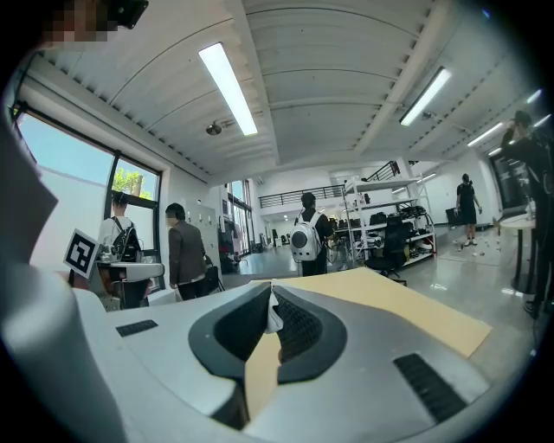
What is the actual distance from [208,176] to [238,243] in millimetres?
2003

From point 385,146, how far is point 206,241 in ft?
14.969

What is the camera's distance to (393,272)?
5.939 ft

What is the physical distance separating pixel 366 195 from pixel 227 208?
12.308 feet

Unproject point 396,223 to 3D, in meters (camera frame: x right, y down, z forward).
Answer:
(1.960, 0.052, 1.662)

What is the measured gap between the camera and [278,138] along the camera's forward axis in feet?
7.100

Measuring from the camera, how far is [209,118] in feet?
4.751

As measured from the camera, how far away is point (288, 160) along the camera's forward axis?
2.793 metres

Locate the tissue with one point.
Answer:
(270, 316)

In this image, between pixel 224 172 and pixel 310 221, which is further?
pixel 224 172

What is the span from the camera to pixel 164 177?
1911mm

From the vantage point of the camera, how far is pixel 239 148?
7.542 feet

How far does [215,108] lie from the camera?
1.322 m

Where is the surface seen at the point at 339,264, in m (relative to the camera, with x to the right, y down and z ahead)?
(1.401, 0.956, 2.597)

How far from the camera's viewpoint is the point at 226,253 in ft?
10.223

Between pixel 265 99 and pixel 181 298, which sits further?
pixel 181 298

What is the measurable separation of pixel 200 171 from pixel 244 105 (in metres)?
2.162
